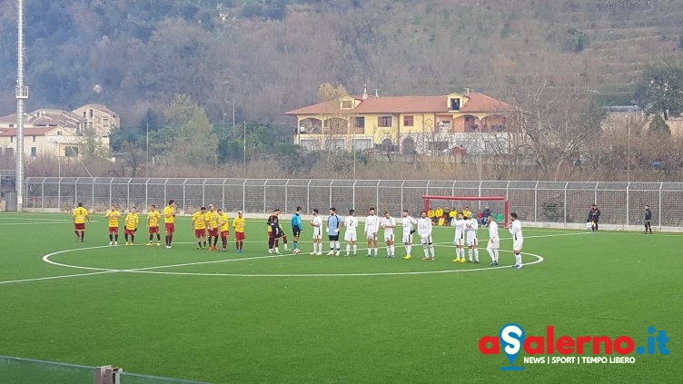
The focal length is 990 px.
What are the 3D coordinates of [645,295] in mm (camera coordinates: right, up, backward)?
(7429, -2532, -24281)

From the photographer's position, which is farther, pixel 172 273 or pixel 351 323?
pixel 172 273

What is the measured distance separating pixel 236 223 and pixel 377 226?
5.39m

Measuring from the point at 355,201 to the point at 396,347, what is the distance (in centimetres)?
4749

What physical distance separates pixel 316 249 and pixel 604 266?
1075 centimetres

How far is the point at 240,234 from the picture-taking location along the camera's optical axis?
123 feet

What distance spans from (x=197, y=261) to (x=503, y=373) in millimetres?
19788

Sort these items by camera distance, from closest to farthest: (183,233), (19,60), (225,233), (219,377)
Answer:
1. (219,377)
2. (225,233)
3. (183,233)
4. (19,60)

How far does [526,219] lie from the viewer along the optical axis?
59.6 meters

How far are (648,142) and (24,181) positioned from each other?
4610 centimetres

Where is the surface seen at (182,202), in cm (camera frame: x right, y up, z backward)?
(-1121, -77, -6981)

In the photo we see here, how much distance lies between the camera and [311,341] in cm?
1798

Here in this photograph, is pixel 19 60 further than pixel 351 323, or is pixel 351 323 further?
pixel 19 60

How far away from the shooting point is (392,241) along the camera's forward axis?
36.0 meters

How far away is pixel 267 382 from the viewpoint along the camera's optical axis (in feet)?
48.3

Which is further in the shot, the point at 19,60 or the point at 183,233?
the point at 19,60

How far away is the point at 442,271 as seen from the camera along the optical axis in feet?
99.8

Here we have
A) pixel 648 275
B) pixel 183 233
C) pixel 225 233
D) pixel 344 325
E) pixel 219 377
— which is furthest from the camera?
pixel 183 233

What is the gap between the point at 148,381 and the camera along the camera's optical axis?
9.23 m

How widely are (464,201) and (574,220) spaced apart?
22.6ft

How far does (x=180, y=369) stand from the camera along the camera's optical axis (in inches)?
611

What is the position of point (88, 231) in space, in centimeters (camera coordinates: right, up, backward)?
(-1272, -196, -4994)

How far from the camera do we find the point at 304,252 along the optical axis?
3766 centimetres
